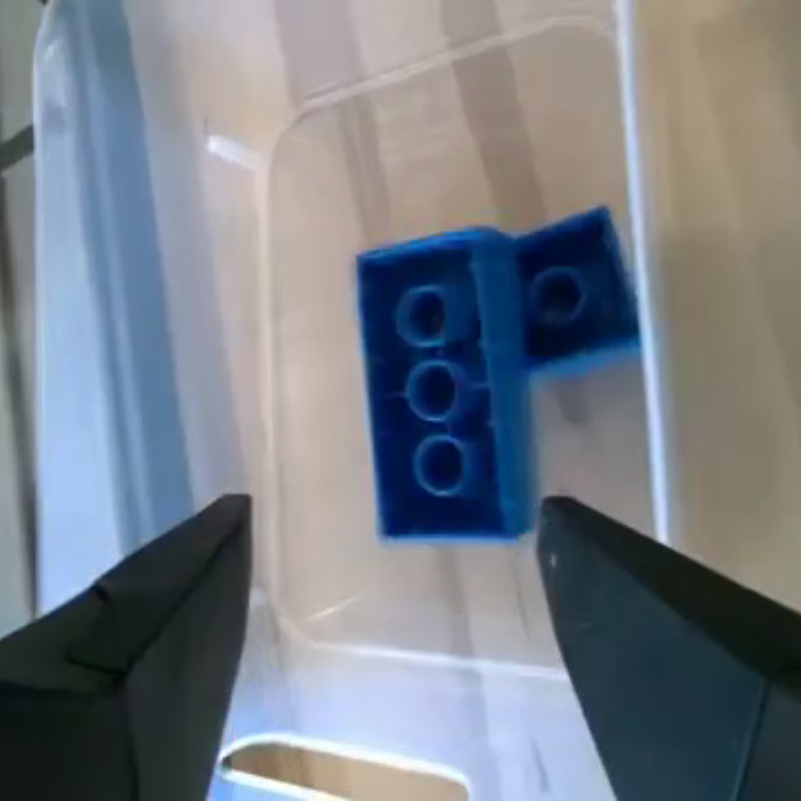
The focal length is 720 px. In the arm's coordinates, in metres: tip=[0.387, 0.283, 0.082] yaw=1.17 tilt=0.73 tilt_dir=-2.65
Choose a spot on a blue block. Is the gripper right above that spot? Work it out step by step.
Blue block: at (475, 443)
Going straight down, the gripper lands at: (524, 514)
Gap right in the image: about -0.009 m
Gap up in the image: about 0.014 m
Image right, in the arm's axes = (cos(yaw), sin(yaw)) = (cos(1.17), sin(1.17)) = (0.390, 0.921)
Image up, in the arm's axes = (-sin(yaw), cos(yaw)) = (-0.921, 0.390)
Move = gap right * image right + gap up * image up = -0.009 * (0.390, 0.921) + 0.014 * (-0.921, 0.390) = (-0.016, -0.003) m
Target = tip + move = (0.387, 0.283) + (-0.016, -0.003) = (0.371, 0.280) m
Length of the move = sqrt((-0.016)^2 + (-0.003)^2) = 0.016 m
Lined up (within 0.02 m)? 0.016 < 0.02, so yes
